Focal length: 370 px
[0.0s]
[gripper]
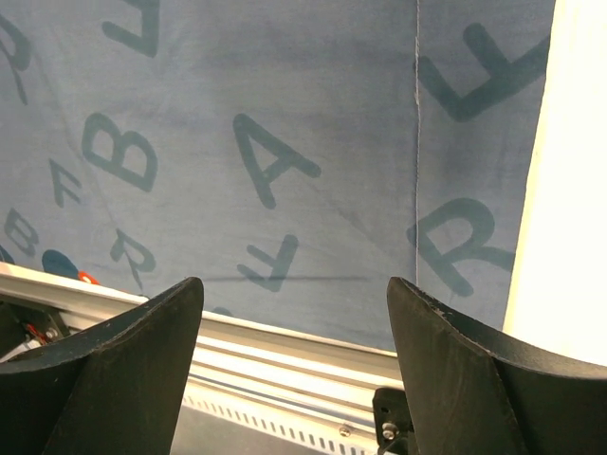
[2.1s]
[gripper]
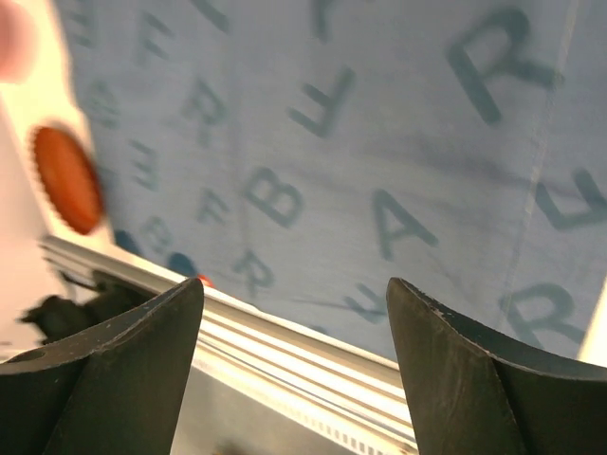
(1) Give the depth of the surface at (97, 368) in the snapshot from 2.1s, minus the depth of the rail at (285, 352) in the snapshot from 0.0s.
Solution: -25 cm
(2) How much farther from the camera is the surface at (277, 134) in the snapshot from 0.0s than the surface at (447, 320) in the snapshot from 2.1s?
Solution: 11 cm
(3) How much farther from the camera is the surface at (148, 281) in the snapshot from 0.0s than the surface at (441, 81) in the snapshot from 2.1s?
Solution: 10 cm
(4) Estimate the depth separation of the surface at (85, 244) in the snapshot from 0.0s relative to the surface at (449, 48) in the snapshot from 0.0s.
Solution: Approximately 20 cm
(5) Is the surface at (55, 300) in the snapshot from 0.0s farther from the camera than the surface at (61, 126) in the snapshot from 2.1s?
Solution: Nope
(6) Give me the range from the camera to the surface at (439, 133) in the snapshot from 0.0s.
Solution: Approximately 18 cm
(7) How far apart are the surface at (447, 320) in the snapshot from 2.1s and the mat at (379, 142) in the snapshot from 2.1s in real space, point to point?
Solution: Approximately 20 cm
